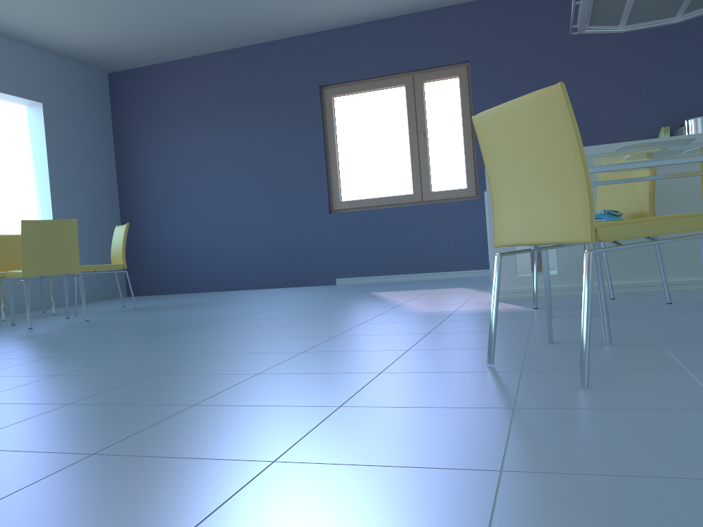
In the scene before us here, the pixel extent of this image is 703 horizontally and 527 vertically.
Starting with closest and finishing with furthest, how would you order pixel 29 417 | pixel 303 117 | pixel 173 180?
1. pixel 29 417
2. pixel 303 117
3. pixel 173 180

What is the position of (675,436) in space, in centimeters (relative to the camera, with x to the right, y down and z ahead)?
(55, 29, 103)

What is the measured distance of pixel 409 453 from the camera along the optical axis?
105 centimetres

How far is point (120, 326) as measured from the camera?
3.63 metres

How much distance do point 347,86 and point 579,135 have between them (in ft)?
15.8

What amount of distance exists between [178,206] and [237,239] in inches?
31.1

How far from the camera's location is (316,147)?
6.05 m

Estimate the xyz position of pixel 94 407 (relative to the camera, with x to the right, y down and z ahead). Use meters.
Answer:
(-0.67, 0.37, 1.58)

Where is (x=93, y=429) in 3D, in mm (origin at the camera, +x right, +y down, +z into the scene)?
(-581, 373, 1370)

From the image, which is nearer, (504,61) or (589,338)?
(589,338)

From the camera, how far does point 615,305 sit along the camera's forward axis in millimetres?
2833

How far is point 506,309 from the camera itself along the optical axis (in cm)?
297

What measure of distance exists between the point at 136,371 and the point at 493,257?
2.08 m

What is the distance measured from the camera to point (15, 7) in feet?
16.1

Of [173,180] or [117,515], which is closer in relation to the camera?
[117,515]

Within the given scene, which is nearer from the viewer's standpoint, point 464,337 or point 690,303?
point 464,337

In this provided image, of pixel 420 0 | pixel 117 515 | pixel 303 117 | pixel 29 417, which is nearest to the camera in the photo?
pixel 117 515

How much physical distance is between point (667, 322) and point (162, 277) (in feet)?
18.1

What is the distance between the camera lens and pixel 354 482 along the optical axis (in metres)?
0.94

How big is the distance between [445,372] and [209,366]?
0.84 meters

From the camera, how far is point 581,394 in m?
1.35

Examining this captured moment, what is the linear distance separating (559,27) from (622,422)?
4.96 metres

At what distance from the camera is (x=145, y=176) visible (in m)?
6.68
